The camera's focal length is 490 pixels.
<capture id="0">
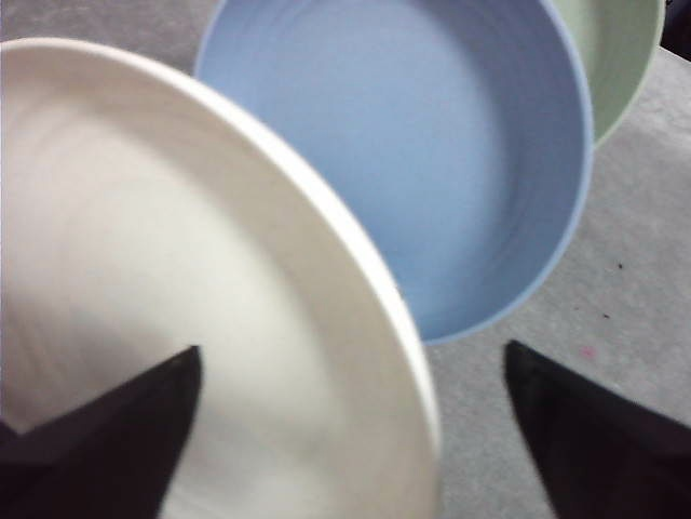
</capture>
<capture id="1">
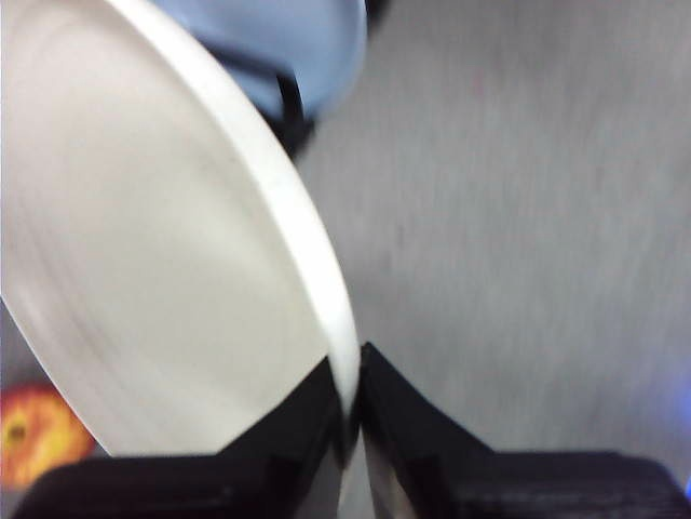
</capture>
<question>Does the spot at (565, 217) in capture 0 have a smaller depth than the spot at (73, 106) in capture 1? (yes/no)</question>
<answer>no</answer>
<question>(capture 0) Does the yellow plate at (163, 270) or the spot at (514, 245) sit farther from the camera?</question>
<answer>spot at (514, 245)</answer>
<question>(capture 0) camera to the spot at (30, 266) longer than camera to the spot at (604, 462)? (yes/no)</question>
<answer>yes</answer>
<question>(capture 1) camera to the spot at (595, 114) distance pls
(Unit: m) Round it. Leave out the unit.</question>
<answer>0.41</answer>
